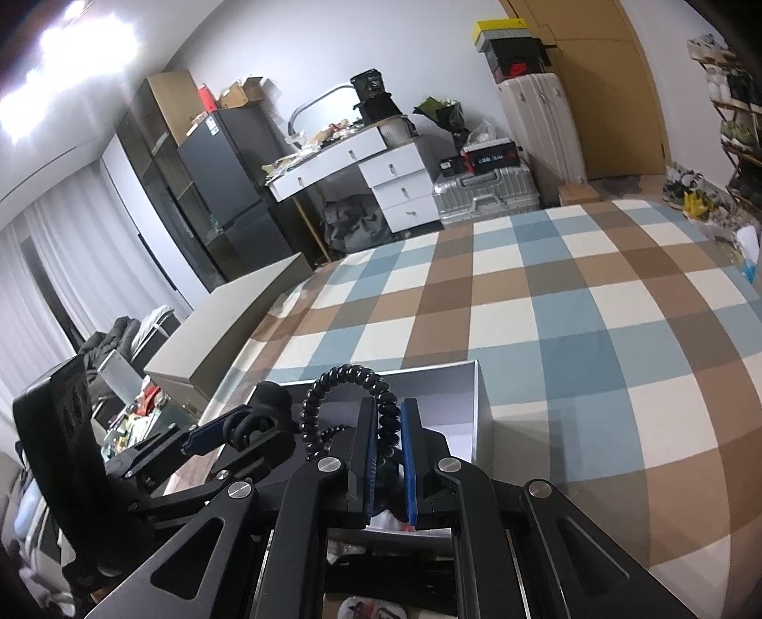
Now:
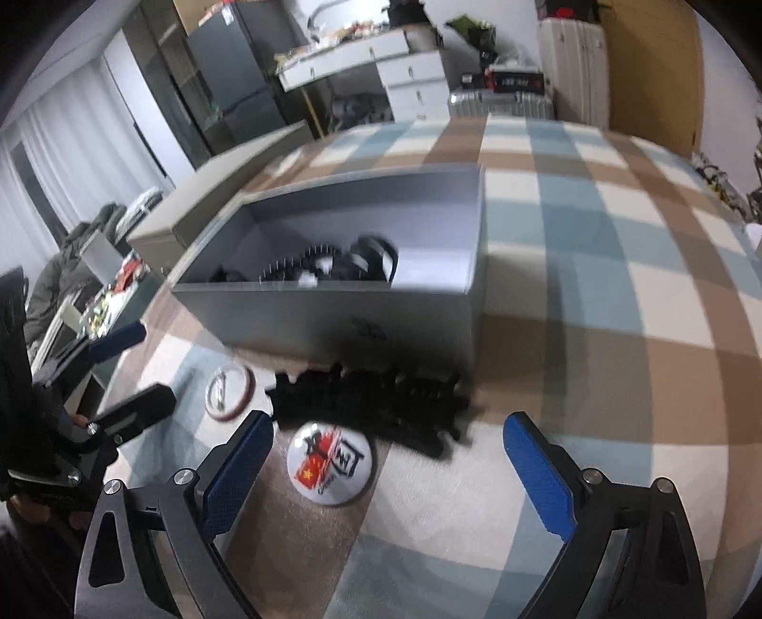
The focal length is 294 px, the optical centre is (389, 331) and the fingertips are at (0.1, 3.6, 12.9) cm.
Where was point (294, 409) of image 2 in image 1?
[339, 586]
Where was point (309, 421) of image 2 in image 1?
[351, 597]
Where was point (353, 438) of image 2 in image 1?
[390, 607]
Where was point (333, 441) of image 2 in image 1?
[374, 610]
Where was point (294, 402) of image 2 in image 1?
[338, 579]
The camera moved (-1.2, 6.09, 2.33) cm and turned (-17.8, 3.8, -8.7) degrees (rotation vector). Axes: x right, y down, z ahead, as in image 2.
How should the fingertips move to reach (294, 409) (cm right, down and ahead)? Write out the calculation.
In image 1: (339, 586)
Lens distortion: too large to triangulate
Depth: about 13.8 cm
Right of the camera: about -4.8 cm
Down from the camera: about 3.9 cm
From the fingertips = (right, down, depth) - fingertips = (-4.8, 3.9, 13.8) - (0.1, 3.6, 12.9) = (-4.9, 0.3, 0.9) cm
Between the fingers? maybe
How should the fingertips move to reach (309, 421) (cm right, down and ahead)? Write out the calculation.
In image 1: (351, 597)
Lens distortion: too large to triangulate
Depth: about 13.7 cm
Right of the camera: about -4.0 cm
Down from the camera: about 4.5 cm
From the fingertips = (right, down, depth) - fingertips = (-4.0, 4.5, 13.7) - (0.1, 3.6, 12.9) = (-4.1, 0.9, 0.8) cm
Between the fingers? maybe
